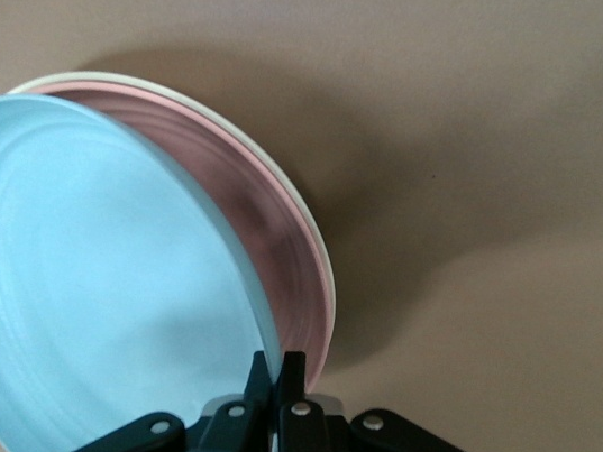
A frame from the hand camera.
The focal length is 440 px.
Q: How much more remote from the camera is pixel (9, 376) than the pink plate at (250, 202) in millimetres?
A: Just about 35 mm.
Q: how much farther is pixel (92, 273) compared to pixel (101, 118)
Give it in millimetres.
A: Estimated 52 mm.
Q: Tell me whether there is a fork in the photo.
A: No, there isn't.
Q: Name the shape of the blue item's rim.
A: Round
Q: Would you say pixel (236, 424) sits under 200 mm away from the camera?
A: yes
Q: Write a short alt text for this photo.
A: Stacked pastel dishes sit on a tan surface beside a black gripper.
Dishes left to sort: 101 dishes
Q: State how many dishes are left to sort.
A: There are 101 dishes left to sort.
